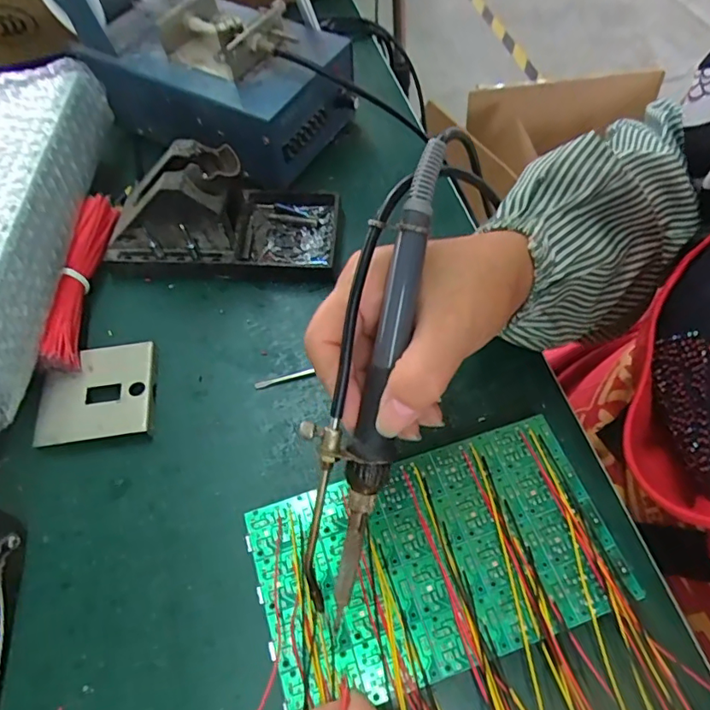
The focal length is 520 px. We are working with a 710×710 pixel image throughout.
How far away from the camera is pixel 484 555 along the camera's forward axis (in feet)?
0.850

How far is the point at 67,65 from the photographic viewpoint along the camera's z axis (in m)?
0.394

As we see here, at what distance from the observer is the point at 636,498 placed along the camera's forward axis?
30.2cm

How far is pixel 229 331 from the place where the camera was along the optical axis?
0.354 m

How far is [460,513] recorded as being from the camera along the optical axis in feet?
0.887

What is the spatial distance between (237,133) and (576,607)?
37.3 centimetres

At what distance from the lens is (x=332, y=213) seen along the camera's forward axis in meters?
0.394

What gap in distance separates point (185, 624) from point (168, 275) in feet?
0.752

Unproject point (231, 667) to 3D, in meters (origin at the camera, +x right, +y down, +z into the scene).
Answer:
(-0.059, 0.150, 0.249)

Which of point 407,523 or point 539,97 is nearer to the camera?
point 407,523

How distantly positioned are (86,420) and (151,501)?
0.211ft

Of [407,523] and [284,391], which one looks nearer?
[407,523]

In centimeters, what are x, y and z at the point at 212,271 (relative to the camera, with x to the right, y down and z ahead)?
(-10.0, -5.8, 36.8)

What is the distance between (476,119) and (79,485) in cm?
98.1

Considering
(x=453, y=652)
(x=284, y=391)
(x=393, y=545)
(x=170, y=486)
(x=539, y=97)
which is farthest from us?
(x=539, y=97)

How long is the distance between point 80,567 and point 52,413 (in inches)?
3.63

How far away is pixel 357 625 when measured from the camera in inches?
9.68

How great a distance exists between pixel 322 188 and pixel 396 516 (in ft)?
0.858

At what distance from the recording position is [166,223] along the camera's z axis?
0.352m

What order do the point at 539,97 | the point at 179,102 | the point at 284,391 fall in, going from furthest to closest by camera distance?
the point at 539,97, the point at 179,102, the point at 284,391

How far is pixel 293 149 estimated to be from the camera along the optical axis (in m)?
0.396

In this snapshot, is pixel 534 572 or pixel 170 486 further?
pixel 170 486

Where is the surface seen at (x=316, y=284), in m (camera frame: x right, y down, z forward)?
(-0.027, -0.049, 0.369)
